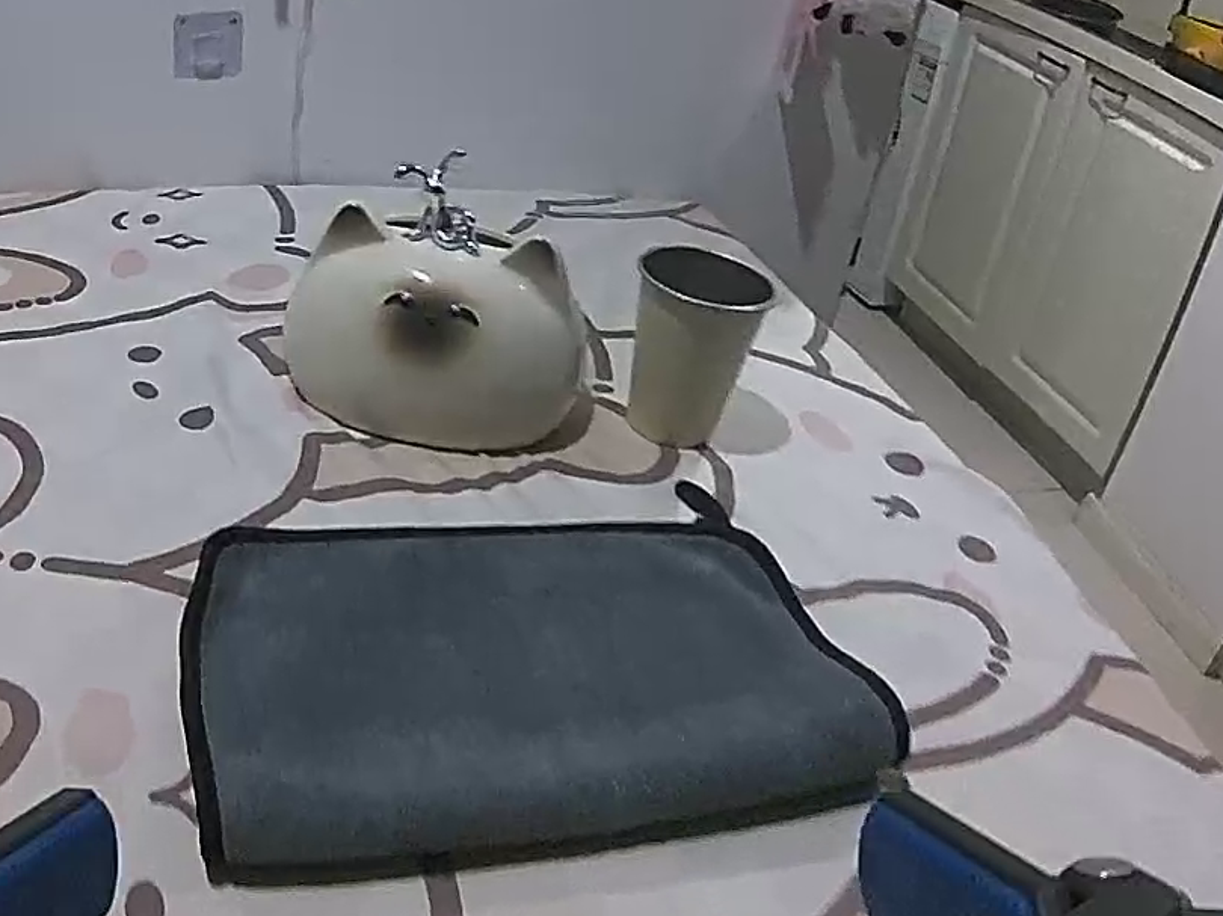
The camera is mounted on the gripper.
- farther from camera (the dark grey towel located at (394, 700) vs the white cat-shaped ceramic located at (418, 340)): white cat-shaped ceramic
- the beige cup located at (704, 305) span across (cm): 7
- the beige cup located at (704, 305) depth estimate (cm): 61
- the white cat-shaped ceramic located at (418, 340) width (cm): 12
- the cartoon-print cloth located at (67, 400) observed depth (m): 0.63
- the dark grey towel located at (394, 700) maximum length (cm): 30
